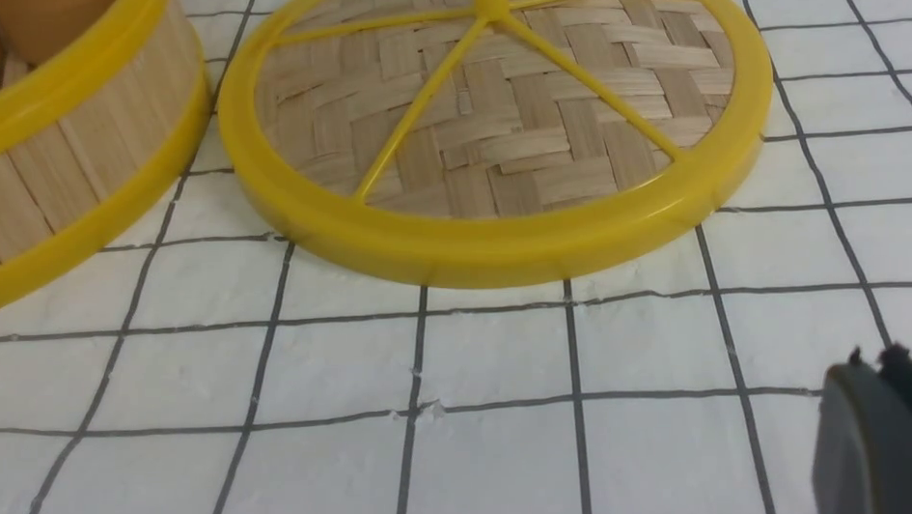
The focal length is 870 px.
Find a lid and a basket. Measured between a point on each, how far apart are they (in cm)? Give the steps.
Lid: at (493, 102), depth ≈ 32.1 cm
Basket: at (44, 146), depth ≈ 28.7 cm
Offset in the image plane ≈ 14.7 cm
Depth offset = 32.1 - 28.7 = 3.4 cm
Straight-line distance = sqrt(offset in the image plane^2 + depth offset^2) = sqrt(14.7^2 + 3.4^2) = 15.1 cm
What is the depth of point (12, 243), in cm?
29.2
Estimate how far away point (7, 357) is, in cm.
28.3
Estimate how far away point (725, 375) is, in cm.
26.1
